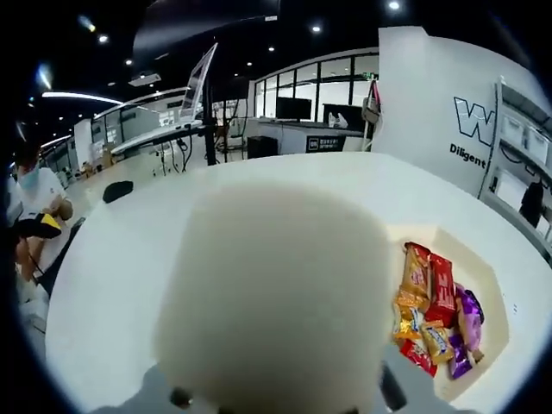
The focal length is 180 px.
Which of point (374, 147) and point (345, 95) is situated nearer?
point (374, 147)

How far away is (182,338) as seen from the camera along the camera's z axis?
0.102m

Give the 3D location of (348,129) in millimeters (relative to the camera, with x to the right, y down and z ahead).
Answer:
(775, -1086, 1970)

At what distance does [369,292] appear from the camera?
0.492 feet

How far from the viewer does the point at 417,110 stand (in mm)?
1506

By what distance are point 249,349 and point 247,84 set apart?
100.99 inches

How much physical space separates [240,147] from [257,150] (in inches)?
73.88

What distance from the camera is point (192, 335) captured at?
0.351 ft

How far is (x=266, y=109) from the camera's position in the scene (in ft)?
16.199

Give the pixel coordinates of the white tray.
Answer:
[492, 276]

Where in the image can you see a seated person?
(34,207)

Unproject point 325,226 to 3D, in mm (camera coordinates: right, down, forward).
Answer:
(53, 12, 241)

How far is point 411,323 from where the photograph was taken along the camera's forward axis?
9.7 centimetres

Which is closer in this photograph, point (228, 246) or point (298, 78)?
point (228, 246)

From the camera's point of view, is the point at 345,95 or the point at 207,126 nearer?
the point at 207,126

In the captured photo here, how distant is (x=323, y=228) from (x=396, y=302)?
5.32 inches

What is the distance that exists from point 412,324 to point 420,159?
8.043ft

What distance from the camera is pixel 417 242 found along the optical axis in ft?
0.634

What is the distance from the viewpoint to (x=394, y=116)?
5.698 feet
